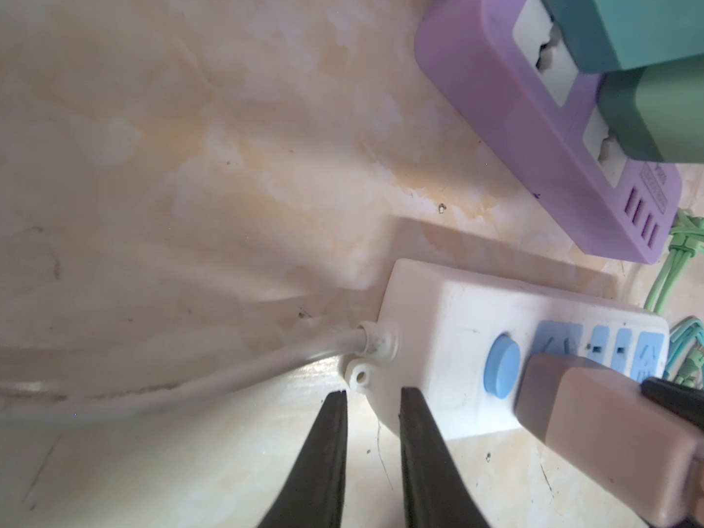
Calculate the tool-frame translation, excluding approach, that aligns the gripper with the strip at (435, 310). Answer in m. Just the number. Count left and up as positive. -0.021, 0.020
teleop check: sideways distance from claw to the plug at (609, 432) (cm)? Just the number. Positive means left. -7.0
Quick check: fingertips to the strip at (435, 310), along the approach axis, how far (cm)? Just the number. 1.7
